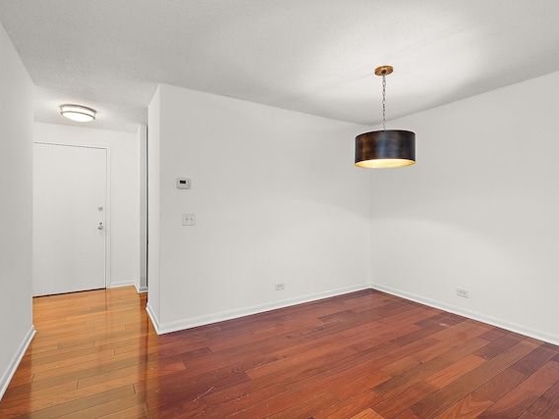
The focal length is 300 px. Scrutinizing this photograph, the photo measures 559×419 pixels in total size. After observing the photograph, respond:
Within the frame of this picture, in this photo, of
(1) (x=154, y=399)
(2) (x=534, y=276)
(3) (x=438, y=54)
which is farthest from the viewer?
(2) (x=534, y=276)

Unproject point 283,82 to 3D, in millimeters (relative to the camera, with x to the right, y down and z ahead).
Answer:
(42, -1309, 3094)

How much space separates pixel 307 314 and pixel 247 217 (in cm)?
139

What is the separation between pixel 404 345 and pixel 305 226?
1896mm

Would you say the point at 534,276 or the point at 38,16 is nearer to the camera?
the point at 38,16

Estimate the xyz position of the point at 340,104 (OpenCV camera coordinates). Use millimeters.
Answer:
(767, -1319, 3749)

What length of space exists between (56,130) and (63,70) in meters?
2.21

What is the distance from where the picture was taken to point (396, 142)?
98.2 inches

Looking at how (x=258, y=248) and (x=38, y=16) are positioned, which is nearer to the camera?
(x=38, y=16)

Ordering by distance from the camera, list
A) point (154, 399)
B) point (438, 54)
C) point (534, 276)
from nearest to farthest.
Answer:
1. point (154, 399)
2. point (438, 54)
3. point (534, 276)

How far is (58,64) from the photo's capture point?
2.71m

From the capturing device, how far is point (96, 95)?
3431 millimetres

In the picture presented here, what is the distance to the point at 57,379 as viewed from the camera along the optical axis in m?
2.26

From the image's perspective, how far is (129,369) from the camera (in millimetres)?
2403

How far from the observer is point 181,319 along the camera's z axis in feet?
10.5

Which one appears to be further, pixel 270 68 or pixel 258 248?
pixel 258 248

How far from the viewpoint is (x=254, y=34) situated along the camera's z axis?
7.32 ft

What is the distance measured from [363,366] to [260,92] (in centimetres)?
291

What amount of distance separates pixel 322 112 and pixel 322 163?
2.30ft

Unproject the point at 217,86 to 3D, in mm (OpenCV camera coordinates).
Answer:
(-661, -1316, 3222)

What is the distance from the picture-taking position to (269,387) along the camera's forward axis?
2.17 meters

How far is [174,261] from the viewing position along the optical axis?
3.19 metres

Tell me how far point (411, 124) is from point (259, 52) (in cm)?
258
